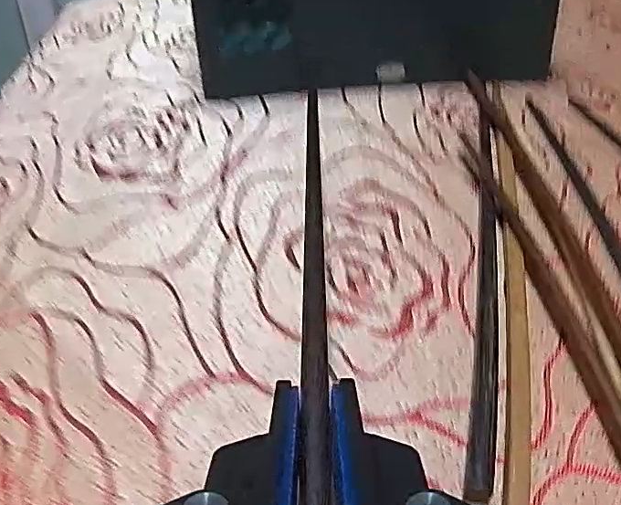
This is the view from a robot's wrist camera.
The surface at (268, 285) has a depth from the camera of 19 cm.
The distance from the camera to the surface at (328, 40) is 28 cm.
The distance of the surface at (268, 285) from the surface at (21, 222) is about 12 cm.
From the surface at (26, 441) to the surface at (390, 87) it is 26 cm.
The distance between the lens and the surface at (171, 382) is 16 cm.
